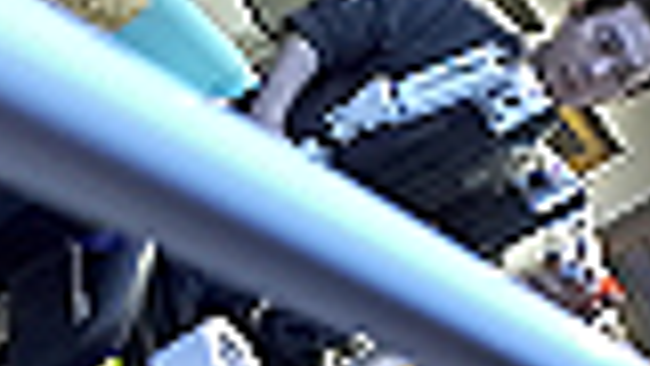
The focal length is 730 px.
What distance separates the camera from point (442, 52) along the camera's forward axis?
1192 millimetres

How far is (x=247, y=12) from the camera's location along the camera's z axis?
4669 mm

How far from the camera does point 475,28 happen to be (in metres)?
1.184

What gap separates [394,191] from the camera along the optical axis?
4.127 ft

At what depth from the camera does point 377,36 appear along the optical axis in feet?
4.006

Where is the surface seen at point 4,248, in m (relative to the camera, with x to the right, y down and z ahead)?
(-0.344, 0.071, 0.841)

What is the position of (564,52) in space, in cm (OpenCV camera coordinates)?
(37.7, -20.5, 111.1)

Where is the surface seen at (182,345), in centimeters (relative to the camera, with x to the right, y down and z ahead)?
(-16.2, 18.9, 87.1)

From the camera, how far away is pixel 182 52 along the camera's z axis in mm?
2082

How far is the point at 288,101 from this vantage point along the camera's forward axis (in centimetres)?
122.1

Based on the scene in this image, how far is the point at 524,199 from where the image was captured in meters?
1.233

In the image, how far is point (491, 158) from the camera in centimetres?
123.0
